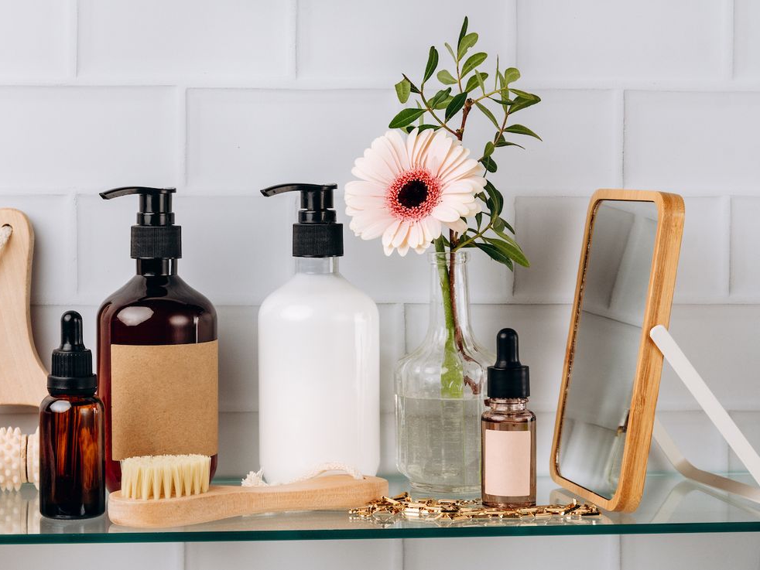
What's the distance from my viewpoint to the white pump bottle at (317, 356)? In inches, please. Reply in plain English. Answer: In camera coordinates, the white pump bottle at (317, 356) has a depth of 33.0 in.
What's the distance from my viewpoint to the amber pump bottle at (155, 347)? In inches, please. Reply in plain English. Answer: In camera coordinates, the amber pump bottle at (155, 347) has a depth of 32.8 in.
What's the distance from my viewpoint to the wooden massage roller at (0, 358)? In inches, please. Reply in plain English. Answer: In camera coordinates, the wooden massage roller at (0, 358) has a depth of 35.5 in.
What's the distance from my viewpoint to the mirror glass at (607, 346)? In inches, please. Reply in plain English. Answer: In camera coordinates, the mirror glass at (607, 346) has a depth of 33.7 in.
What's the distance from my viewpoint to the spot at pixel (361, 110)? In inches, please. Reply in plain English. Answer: In camera coordinates, the spot at pixel (361, 110) has a depth of 36.2 in.
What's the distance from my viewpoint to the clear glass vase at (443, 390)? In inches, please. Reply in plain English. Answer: In camera coordinates, the clear glass vase at (443, 390) has a depth of 33.7 in.
